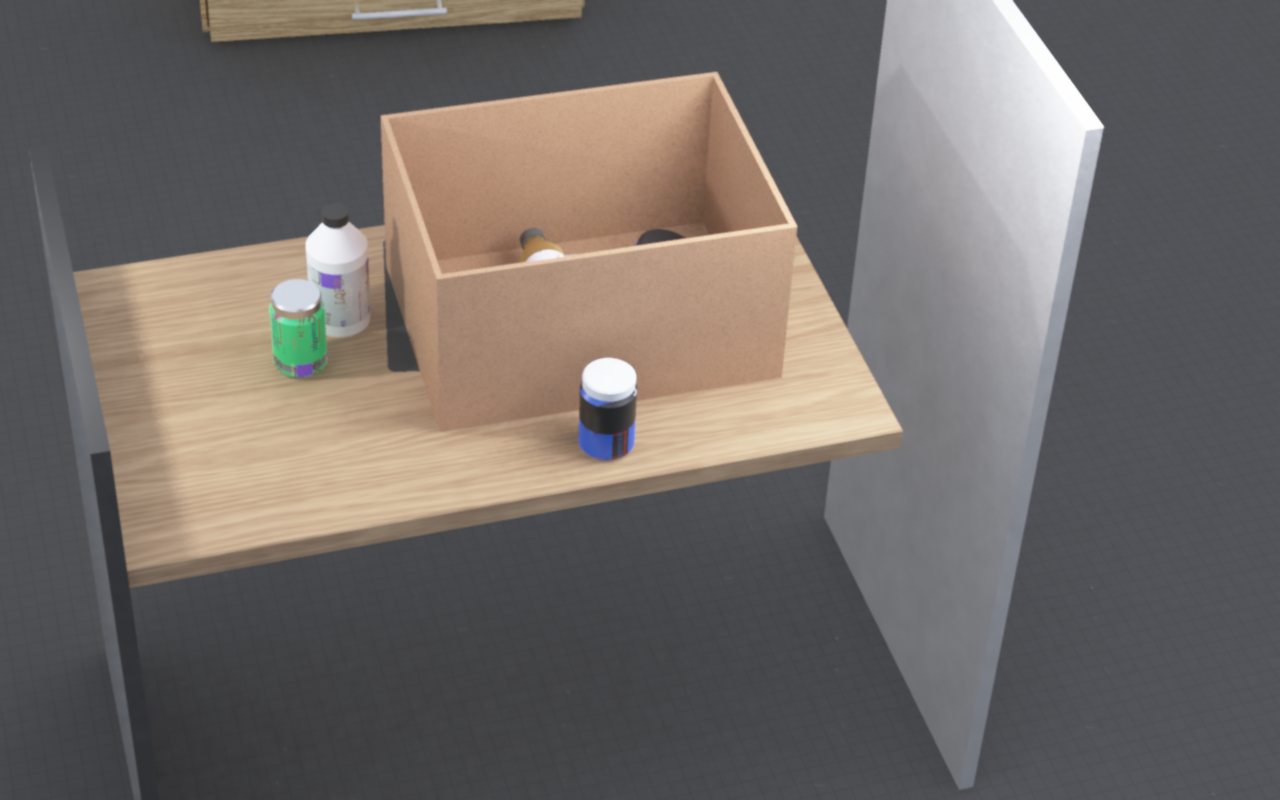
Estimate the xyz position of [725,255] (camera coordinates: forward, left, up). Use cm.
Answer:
(275.2, -9.3, 15.7)

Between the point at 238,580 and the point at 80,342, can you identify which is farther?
the point at 238,580

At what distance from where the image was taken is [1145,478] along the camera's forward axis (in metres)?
3.78

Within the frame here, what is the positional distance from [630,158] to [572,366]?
13.04 inches

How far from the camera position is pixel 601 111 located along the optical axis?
2.95 m

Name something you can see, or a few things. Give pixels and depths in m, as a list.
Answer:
- bottle (340, 271): 2.860 m

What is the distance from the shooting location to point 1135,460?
12.484ft

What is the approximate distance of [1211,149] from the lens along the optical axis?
440.3cm

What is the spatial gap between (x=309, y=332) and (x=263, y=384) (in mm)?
89

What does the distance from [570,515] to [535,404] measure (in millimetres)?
865

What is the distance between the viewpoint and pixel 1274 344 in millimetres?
4018

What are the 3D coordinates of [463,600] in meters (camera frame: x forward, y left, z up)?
(3.539, 0.247, -0.280)

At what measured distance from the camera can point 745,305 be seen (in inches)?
110.62

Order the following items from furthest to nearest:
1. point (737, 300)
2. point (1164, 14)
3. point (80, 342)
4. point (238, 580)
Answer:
point (1164, 14), point (238, 580), point (737, 300), point (80, 342)

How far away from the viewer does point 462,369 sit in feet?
9.05

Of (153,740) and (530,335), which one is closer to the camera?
(530,335)

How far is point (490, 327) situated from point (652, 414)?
0.23 meters

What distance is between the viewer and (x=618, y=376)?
273.6 cm
